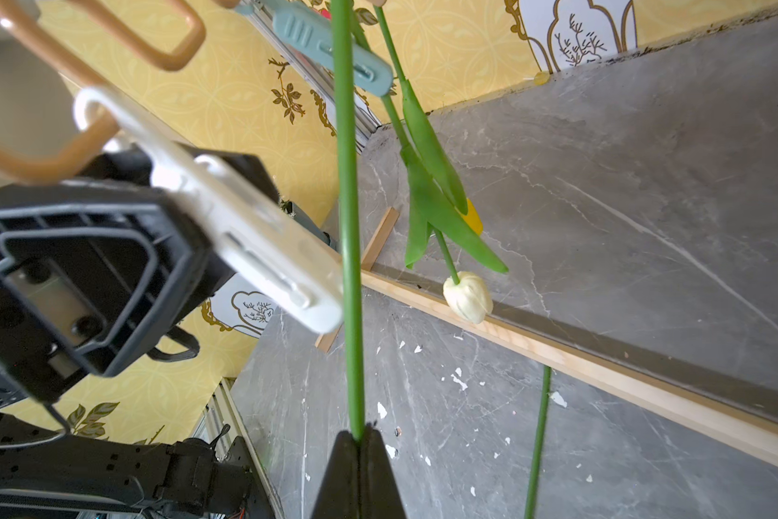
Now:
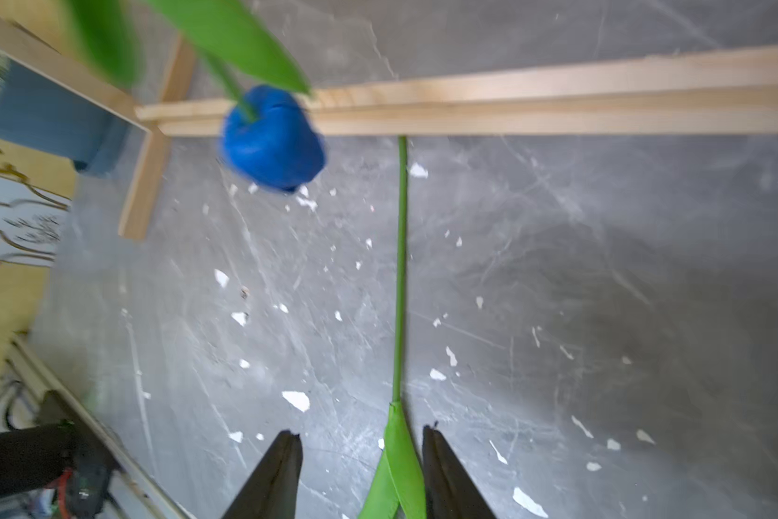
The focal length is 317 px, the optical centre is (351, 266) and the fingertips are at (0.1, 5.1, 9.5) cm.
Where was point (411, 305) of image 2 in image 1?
[538, 514]
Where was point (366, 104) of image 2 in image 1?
[520, 347]
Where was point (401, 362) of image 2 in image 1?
out of view
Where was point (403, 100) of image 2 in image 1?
[551, 357]
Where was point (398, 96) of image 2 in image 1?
[547, 353]
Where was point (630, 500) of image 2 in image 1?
out of view
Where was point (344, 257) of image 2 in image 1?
[485, 443]
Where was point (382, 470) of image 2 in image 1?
out of view
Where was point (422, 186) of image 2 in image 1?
[560, 413]
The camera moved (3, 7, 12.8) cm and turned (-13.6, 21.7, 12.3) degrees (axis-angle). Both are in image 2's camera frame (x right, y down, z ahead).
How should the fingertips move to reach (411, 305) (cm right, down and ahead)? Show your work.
Same point in image 1: (538, 514)
Lens distortion: small, but non-square pixels can throw off triangulation
Estimated depth ≈ 21.2 cm
Right of the camera ≈ 4.0 cm
Down from the camera ≈ 2.4 cm
From the fingertips = (right, down, depth) − fingertips = (4.0, 2.4, 21.2) − (0.1, 5.1, 9.5) = (3.9, -2.7, 11.7) cm
Between the fingers? no
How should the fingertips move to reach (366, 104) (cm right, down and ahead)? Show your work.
Same point in image 1: (520, 347)
Lens distortion: small, but non-square pixels can throw off triangulation
Estimated depth ≈ 20.7 cm
Right of the camera ≈ 0.9 cm
Down from the camera ≈ -9.9 cm
From the fingertips = (right, down, depth) − fingertips = (0.9, -9.9, 20.7) − (0.1, 5.1, 9.5) = (0.8, -15.0, 11.2) cm
Between the fingers? no
